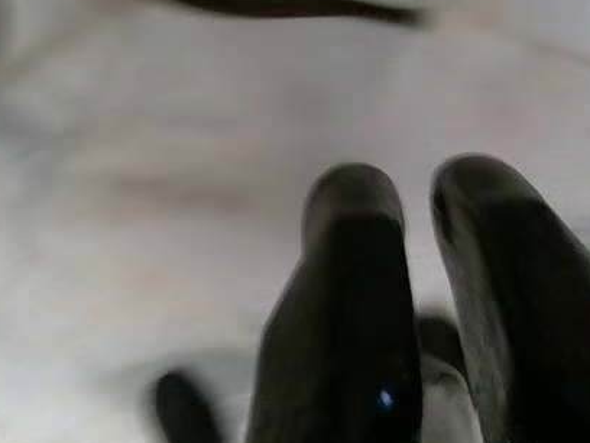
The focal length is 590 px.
### Estimate the distance between the camera and the spot at (171,55). Give it in metres.
0.782 meters

### Depth to the spot at (49,125), please. Give it in metres.
0.793 meters

### What's the depth of the spot at (535,18) in this frame in metres?
0.706 meters

### What distance is the spot at (74,70) from the camera at in metres?
0.797 meters

### Find out if the spot at (104,31) is farther than 2 meters from the camera
(yes/no)
no

### How far is the spot at (32,365) from where the picture was taken in metres?
0.713 meters

### please estimate depth for the spot at (113,93)
Give it in metres.
0.786 meters

### Estimate how far the spot at (32,365) lies from the spot at (74,70) in the physical scene. Give it in metres.
0.375 meters

